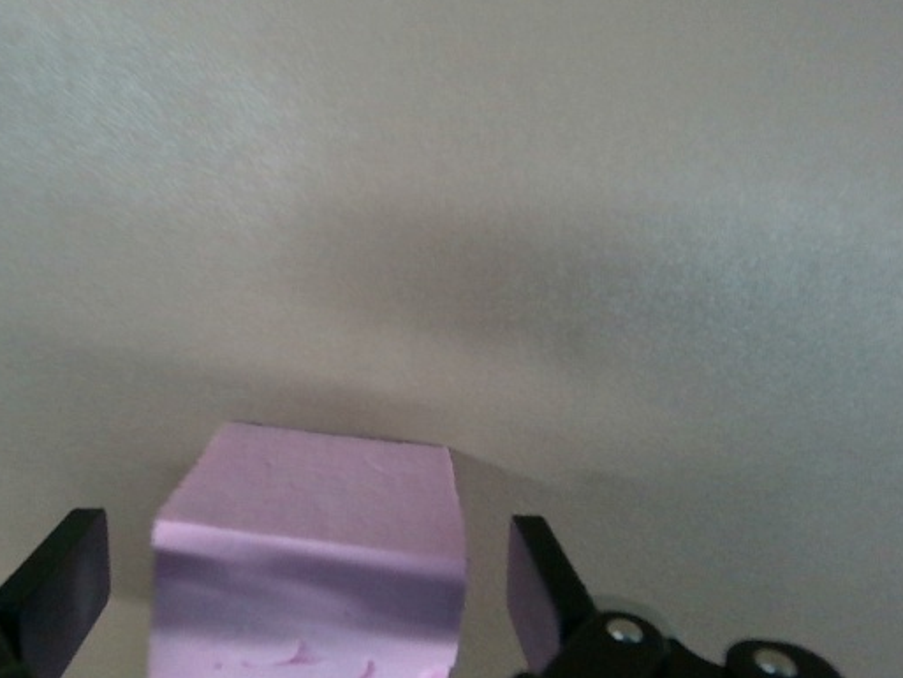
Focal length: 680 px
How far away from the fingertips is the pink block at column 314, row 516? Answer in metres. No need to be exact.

roughly 0.03 metres

